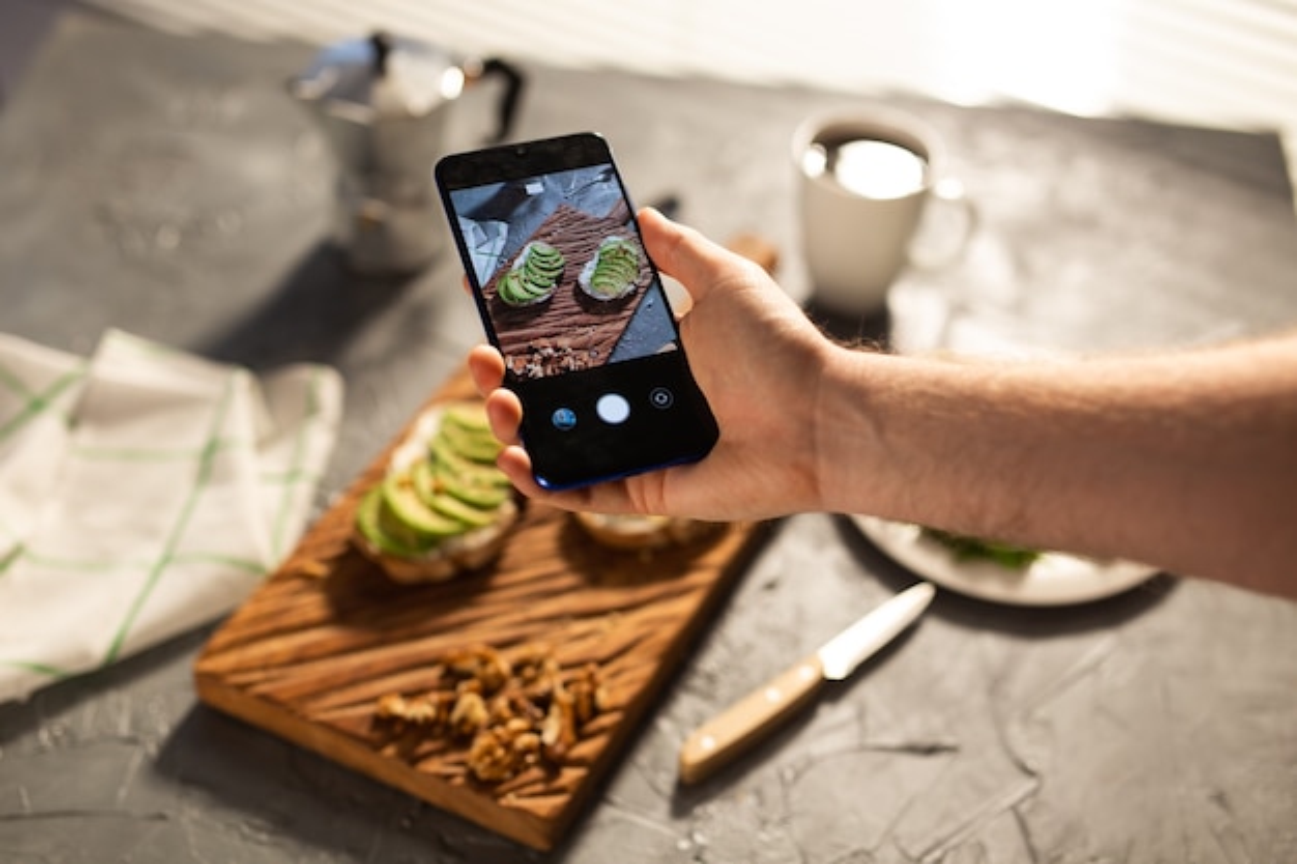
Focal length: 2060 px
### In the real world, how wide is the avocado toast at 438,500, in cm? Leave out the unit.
7.1

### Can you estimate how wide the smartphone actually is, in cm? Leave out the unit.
8.7

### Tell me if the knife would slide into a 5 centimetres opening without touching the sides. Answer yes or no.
Yes

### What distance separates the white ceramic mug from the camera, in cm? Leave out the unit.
121.1

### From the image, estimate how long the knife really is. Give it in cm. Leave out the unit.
15.6

